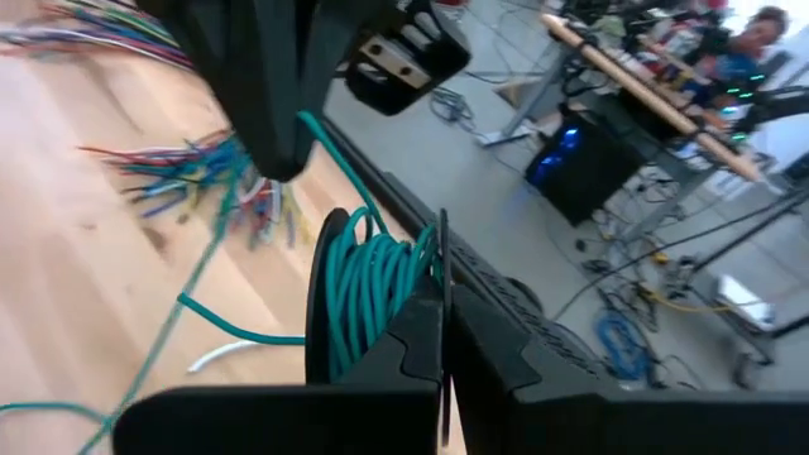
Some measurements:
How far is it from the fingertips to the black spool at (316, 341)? ~3.5 cm
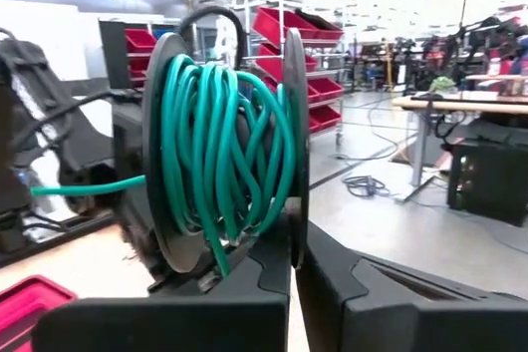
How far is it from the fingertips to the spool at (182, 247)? ~3.7 cm
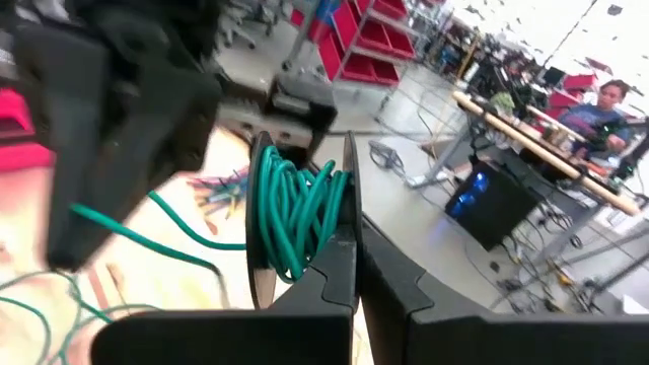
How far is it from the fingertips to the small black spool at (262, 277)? ~3.5 cm
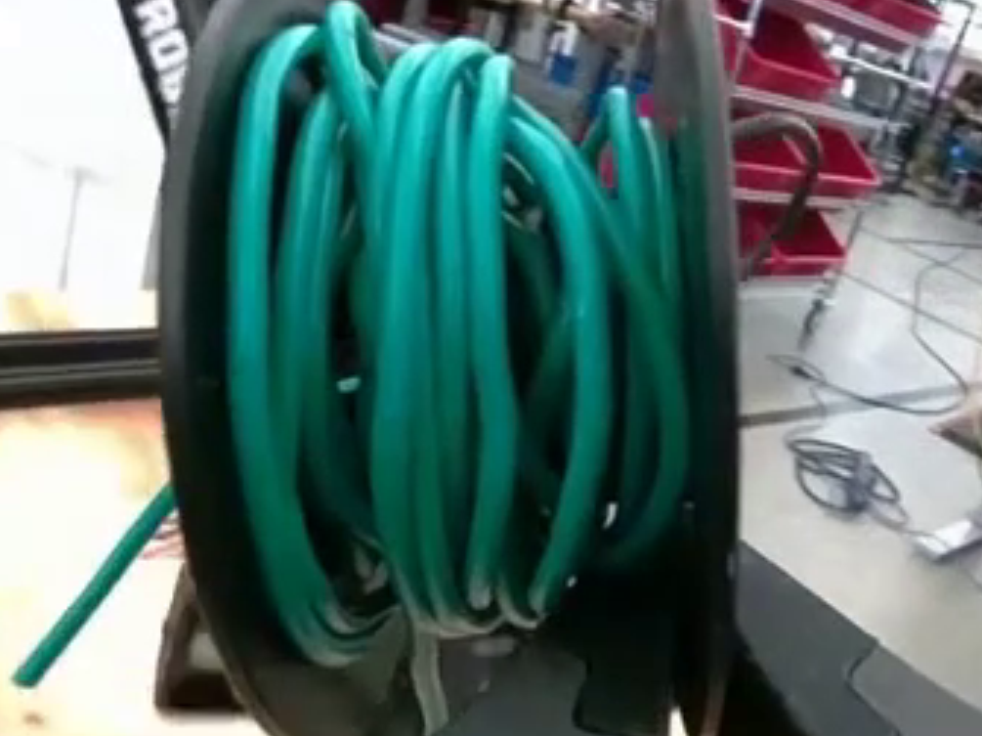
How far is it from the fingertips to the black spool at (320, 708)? ~4.3 cm
